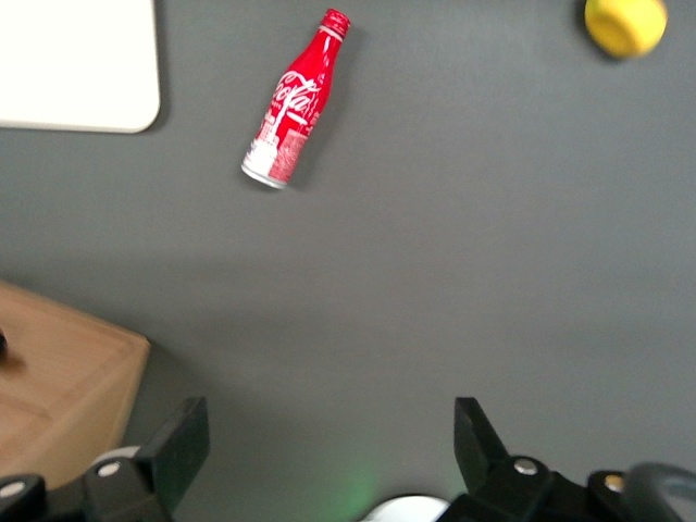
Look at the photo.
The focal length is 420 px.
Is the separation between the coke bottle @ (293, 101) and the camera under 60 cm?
Yes.

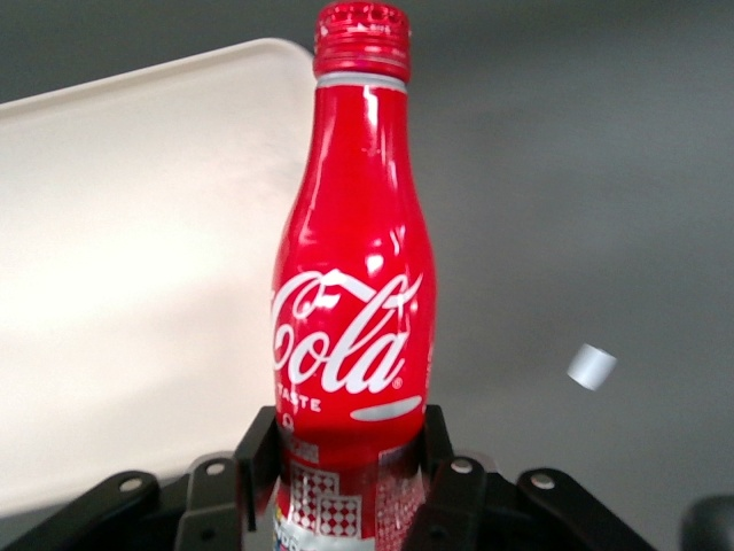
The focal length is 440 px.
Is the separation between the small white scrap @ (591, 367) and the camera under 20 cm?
No.

